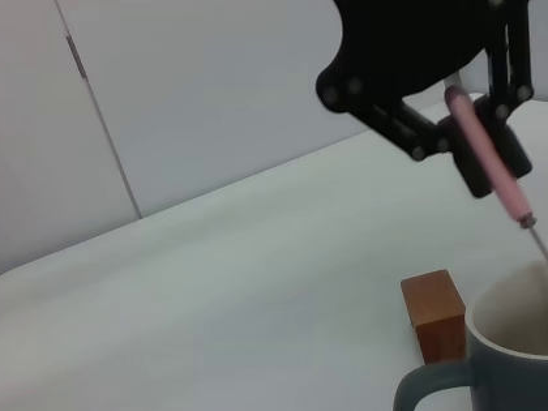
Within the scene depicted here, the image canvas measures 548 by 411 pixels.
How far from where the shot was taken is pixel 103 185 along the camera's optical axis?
34.10 inches

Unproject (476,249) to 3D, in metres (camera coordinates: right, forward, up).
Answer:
(0.146, 0.565, -0.032)

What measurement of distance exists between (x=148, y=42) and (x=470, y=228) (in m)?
0.421

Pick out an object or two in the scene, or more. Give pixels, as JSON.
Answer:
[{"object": "pink handle", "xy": [486, 155]}]

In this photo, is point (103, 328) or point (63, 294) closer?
point (103, 328)

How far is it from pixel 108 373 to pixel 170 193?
36.2 centimetres

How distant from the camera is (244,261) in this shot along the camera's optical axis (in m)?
0.680

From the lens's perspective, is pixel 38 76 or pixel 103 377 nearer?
pixel 103 377

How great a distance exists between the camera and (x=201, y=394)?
492 mm

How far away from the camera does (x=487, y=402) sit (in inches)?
11.98

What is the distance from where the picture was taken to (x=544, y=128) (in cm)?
77.4

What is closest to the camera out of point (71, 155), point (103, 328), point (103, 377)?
point (103, 377)

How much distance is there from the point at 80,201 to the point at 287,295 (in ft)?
1.167

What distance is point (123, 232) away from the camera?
33.90 inches

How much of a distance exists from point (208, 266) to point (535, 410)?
43.6 cm

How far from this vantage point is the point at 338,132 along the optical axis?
94.8 centimetres

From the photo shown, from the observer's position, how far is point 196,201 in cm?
89.4

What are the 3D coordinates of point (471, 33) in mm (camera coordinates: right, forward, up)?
(73, 294, 64)
